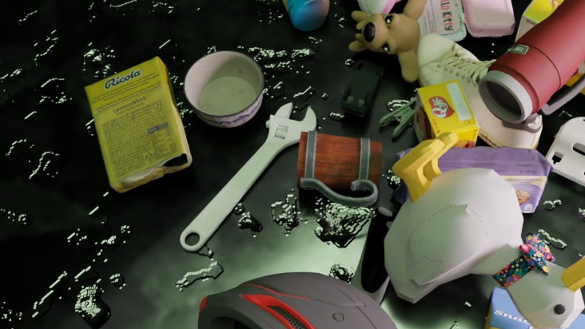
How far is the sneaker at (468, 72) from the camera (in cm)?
105.2
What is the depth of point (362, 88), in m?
1.072
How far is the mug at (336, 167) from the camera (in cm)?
99.6
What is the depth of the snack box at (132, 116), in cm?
104.9
